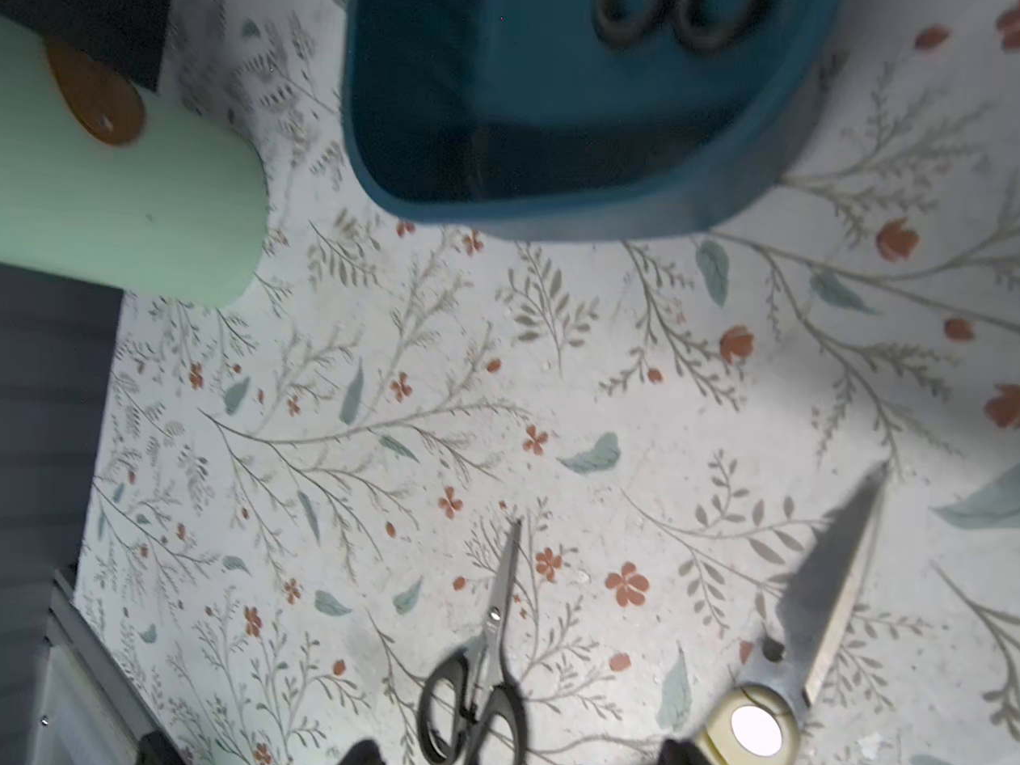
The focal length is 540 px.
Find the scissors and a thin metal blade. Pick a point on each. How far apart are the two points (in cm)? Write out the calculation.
Scissors: pixel (749, 740), depth ≈ 18.0 cm
Thin metal blade: pixel (819, 595), depth ≈ 17.4 cm
Difference in the image plane ≈ 5.0 cm
Depth difference = 18.0 − 17.4 = 0.6 cm
Distance = √(difference in the image plane² + depth difference²) = √(5.0² + 0.6²) = 5.0 cm
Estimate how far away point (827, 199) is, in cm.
17.7
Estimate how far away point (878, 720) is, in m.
0.171
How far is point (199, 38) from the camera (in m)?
0.371
